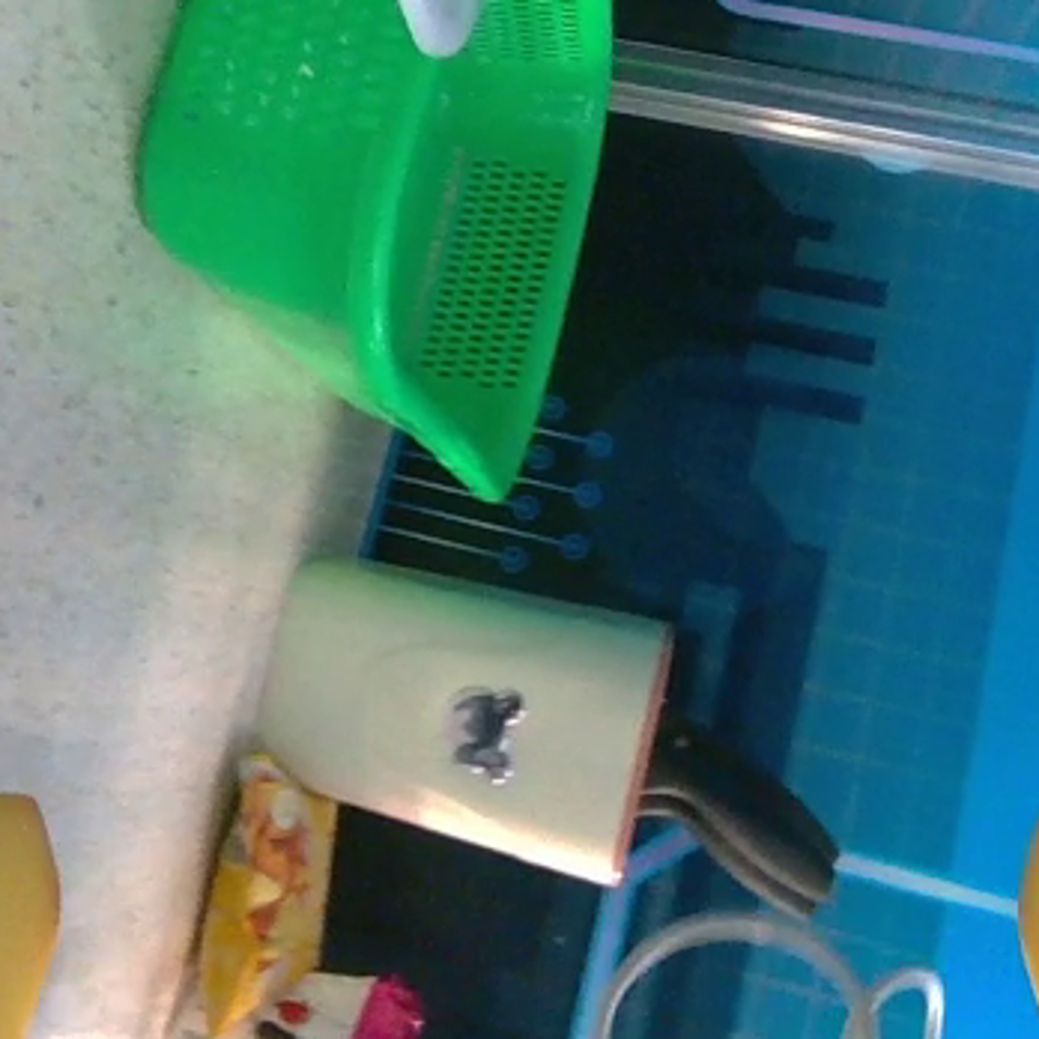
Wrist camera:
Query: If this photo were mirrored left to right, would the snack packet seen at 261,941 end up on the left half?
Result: no
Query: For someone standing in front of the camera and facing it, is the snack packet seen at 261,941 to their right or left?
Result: right
